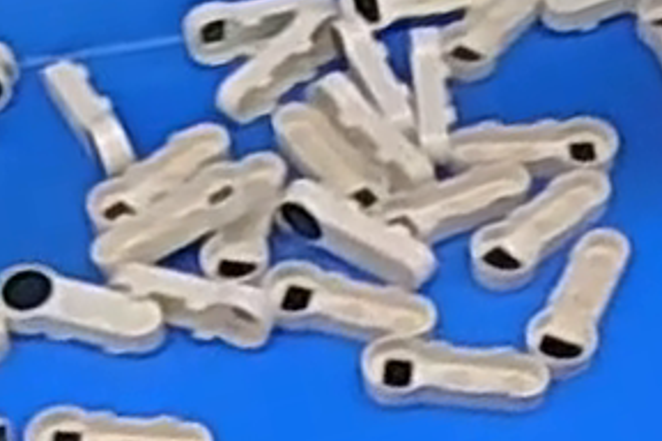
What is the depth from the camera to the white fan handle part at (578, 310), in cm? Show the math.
Edge pixels: (622, 233), (546, 365)
Physical span parallel to the image plane ≈ 4.3 cm
Apparent span = √((622 − 546)² + (365 − 233)²) = 152 px
Focal length ≈ 1660 px
Depth = focal length × physical span / apparent span = 1660 × 4.3 / 152 = 47.0 cm
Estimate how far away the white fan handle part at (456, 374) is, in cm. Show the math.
Edge pixels: (360, 370), (552, 376)
Physical span parallel to the image plane ≈ 5.3 cm
Apparent span = √((552 − 360)² + (376 − 370)²) = 192 px
Depth = focal length × physical span / apparent span = 1660 × 5.3 / 192 = 45.8 cm
